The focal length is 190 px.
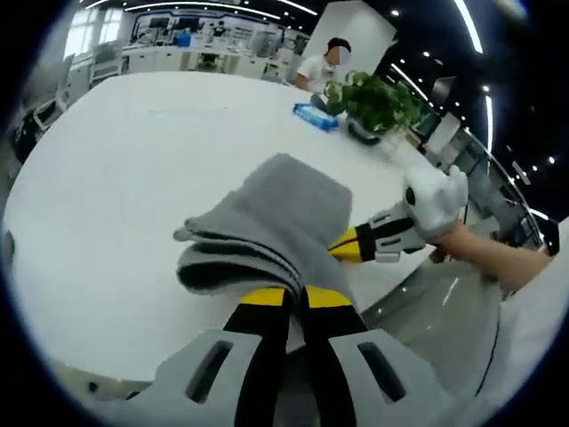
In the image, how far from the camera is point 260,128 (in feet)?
1.550

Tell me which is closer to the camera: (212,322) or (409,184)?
(212,322)

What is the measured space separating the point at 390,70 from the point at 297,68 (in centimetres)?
406.1

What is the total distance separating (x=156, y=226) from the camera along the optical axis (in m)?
0.198

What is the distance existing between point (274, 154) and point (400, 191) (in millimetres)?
434

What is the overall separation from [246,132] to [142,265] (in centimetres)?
37.1

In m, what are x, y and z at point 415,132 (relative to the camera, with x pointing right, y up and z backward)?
(1.314, 0.803, -1.583)

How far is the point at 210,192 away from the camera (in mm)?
269

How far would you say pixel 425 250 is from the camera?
39.2 cm

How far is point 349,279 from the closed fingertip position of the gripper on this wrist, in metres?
0.171

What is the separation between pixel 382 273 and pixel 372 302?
6.5cm

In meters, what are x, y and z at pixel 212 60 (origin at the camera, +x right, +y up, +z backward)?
(-2.155, 3.959, -3.574)

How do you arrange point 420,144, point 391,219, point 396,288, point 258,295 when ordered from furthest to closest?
point 420,144 → point 396,288 → point 391,219 → point 258,295

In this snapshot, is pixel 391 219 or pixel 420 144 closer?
pixel 391 219

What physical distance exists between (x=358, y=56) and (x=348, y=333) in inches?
163.82

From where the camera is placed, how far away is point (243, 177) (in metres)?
0.319

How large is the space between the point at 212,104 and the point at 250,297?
1.917ft

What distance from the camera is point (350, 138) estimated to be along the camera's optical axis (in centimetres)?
70.9

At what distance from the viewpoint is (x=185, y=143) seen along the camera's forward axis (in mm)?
322

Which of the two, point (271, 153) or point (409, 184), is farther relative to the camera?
point (271, 153)

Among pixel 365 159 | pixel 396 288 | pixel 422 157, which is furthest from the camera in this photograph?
pixel 422 157

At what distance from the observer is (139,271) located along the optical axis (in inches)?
6.02

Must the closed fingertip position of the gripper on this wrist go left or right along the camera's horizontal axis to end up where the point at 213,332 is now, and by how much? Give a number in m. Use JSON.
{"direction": "left", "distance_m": 0.028}

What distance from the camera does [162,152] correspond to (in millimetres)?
283

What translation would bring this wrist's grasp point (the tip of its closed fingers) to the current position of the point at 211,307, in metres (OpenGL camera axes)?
(-0.084, -0.056, -0.044)

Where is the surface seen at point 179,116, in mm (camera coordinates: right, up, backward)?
(-290, 232, -381)

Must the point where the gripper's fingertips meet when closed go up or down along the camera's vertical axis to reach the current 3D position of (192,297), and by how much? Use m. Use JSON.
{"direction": "down", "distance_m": 0.046}
